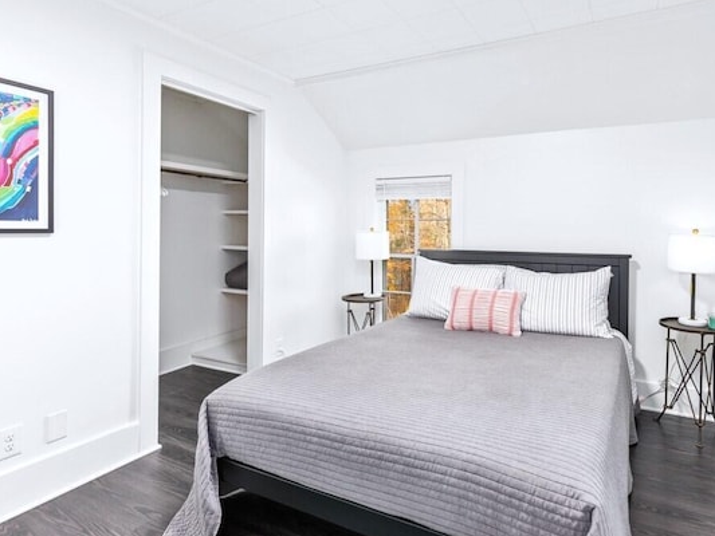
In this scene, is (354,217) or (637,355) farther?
(354,217)

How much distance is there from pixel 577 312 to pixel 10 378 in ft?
9.65

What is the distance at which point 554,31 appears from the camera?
285 centimetres

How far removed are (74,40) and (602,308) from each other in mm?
3182

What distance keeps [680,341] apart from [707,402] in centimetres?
40

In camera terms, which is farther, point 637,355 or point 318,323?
point 318,323

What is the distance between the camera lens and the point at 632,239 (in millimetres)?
3460

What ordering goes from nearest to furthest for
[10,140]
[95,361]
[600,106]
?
[10,140], [95,361], [600,106]

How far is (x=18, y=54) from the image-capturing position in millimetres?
2170

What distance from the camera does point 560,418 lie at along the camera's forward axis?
171 centimetres

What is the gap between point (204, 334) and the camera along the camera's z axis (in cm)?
468

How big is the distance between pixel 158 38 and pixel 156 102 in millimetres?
358

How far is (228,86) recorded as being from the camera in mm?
3210

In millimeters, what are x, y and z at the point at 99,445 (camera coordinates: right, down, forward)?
(-1286, 887, 2542)

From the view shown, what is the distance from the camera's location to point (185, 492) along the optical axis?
234 centimetres

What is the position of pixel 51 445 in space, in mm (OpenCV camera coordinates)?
(-1413, 821, 2352)

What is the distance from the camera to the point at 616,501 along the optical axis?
148 cm

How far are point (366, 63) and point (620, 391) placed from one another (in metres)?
2.50

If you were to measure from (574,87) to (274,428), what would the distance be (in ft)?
9.20

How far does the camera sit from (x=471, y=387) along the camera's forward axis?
202cm

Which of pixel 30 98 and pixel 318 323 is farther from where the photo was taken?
pixel 318 323

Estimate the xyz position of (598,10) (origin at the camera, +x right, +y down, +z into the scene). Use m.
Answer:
(1.22, -1.31, 2.59)

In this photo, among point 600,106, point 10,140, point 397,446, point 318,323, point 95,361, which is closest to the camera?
point 397,446
